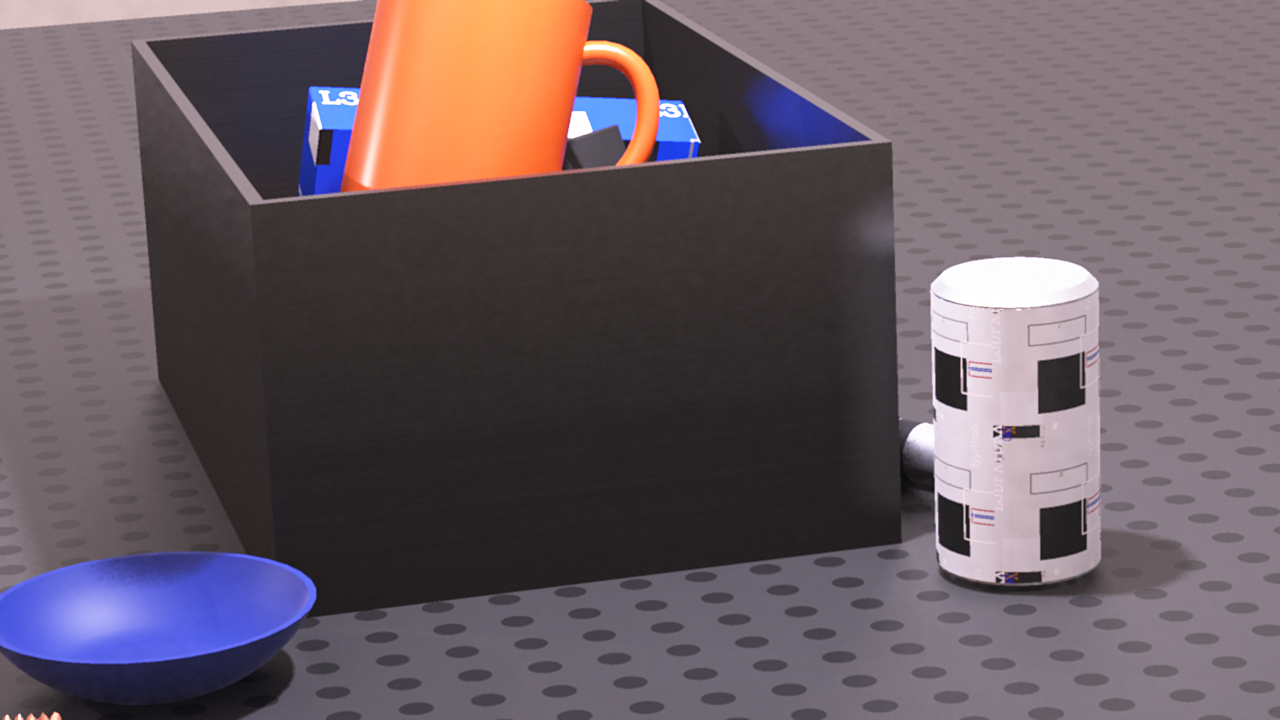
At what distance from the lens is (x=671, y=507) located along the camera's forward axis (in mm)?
1463

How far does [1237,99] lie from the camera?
232.5 cm

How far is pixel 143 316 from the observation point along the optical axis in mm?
1908

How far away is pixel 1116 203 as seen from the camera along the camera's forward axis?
6.762 ft

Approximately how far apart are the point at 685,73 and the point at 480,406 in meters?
0.346

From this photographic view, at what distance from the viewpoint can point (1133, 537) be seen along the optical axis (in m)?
1.488

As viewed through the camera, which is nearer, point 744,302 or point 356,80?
point 744,302

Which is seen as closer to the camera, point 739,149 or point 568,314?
point 568,314

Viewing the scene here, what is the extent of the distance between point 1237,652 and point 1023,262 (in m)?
0.188

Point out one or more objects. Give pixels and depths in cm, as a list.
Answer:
- can (1016,423): 140.6 cm
- bowl (152,624): 141.4 cm

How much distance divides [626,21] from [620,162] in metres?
0.301

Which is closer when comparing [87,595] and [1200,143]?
[87,595]

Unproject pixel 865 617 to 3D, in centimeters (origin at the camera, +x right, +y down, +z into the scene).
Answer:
(8.8, 10.1, 140.8)

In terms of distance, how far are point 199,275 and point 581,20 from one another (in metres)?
0.212

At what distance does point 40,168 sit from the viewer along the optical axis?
7.472 feet

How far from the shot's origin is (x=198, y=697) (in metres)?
1.355

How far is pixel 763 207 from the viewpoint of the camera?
1441mm

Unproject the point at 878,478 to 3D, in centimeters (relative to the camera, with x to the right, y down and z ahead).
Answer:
(9.8, 4.9, 148.3)
